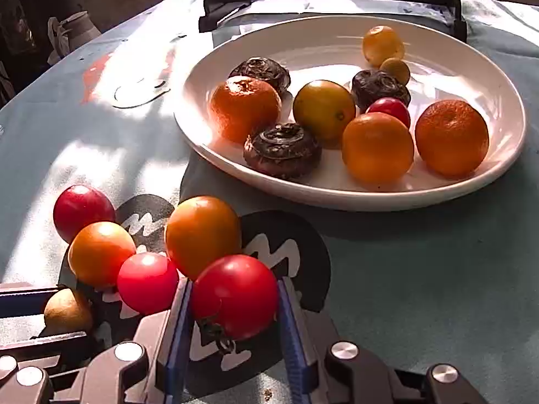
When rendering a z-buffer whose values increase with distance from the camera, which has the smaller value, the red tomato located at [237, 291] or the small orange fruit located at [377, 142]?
The red tomato
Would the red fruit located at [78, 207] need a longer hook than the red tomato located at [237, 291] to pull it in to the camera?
Yes
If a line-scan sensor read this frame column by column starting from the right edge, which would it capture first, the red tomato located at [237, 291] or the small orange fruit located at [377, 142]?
The small orange fruit
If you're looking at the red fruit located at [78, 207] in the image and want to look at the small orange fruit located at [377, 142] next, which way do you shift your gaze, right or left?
Right
